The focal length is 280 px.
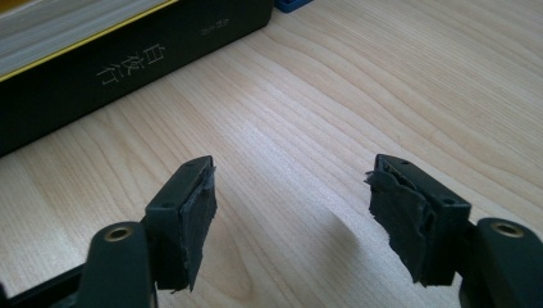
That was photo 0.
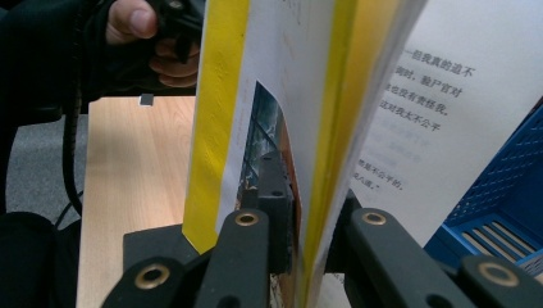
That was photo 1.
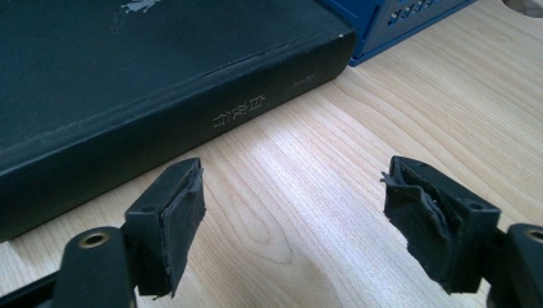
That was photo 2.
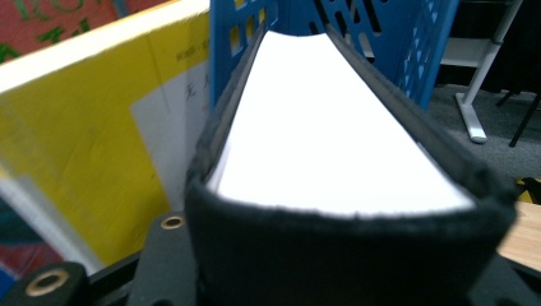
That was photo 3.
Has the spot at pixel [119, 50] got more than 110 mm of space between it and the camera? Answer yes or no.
No.
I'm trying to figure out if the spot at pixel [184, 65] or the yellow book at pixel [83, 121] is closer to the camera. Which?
The closer one is the yellow book at pixel [83, 121].
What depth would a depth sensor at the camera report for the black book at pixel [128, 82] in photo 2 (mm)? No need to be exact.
It's roughly 127 mm from the lens.
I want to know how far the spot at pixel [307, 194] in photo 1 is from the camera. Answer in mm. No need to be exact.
Its depth is about 76 mm.
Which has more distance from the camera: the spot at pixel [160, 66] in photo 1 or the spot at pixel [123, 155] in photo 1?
I think the spot at pixel [123, 155] in photo 1.
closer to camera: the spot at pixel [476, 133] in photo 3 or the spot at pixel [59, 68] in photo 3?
It looks like the spot at pixel [59, 68] in photo 3 is nearer.
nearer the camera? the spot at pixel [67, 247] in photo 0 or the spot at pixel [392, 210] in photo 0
The spot at pixel [392, 210] in photo 0 is closest.
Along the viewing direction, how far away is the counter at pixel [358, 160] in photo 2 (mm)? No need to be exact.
It's 166 mm away.
